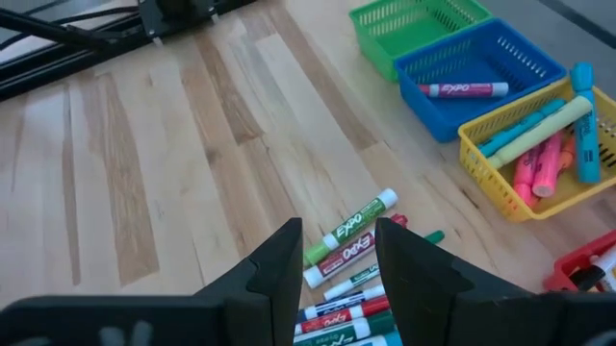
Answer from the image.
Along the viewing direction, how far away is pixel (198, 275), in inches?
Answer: Depth: 13.3 in.
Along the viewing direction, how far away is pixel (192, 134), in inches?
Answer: Depth: 17.1 in.
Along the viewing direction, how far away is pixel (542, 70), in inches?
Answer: Depth: 14.0 in.
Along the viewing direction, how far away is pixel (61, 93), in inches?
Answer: Depth: 20.0 in.
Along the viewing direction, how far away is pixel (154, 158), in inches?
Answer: Depth: 16.6 in.
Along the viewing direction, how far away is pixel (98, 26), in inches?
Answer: Depth: 21.6 in.
